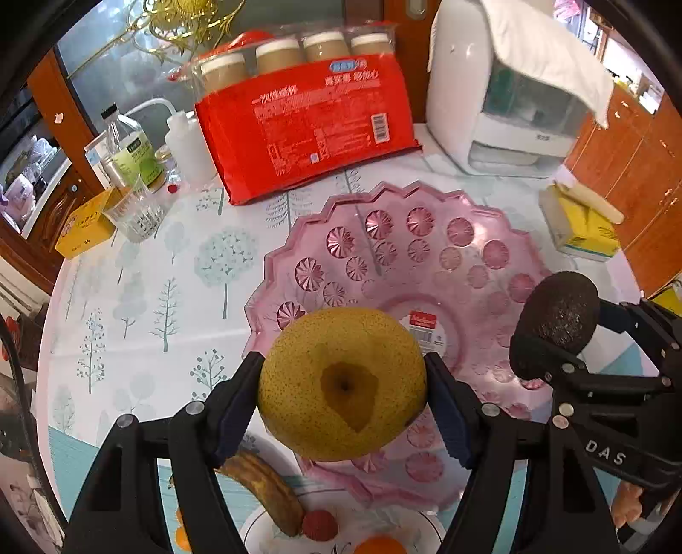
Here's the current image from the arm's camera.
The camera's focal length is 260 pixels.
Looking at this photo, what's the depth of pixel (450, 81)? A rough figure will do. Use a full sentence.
The depth of pixel (450, 81) is 10 in.
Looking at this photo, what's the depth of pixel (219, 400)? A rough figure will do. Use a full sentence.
The depth of pixel (219, 400) is 3 in.
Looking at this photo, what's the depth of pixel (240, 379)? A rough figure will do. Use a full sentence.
The depth of pixel (240, 379) is 3 in.
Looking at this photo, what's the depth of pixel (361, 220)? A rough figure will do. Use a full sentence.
The depth of pixel (361, 220) is 10 in.
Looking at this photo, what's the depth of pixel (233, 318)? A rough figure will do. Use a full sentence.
The depth of pixel (233, 318) is 10 in.
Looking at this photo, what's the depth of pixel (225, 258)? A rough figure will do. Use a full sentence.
The depth of pixel (225, 258) is 12 in.
